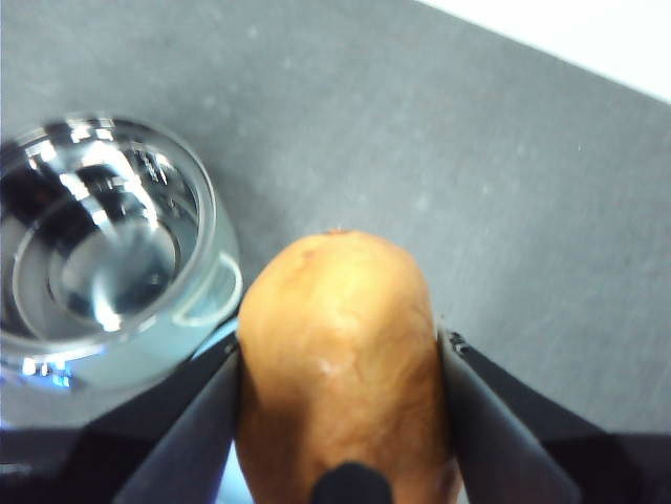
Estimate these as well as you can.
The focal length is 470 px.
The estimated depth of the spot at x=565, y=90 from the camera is 68.1 centimetres.
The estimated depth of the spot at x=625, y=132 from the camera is 65.3 centimetres.
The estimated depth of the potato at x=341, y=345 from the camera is 9.8 centimetres.
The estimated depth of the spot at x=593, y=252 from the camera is 57.2 centimetres.
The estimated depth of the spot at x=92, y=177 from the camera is 49.4 centimetres.
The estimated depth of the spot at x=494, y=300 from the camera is 53.9 centimetres.
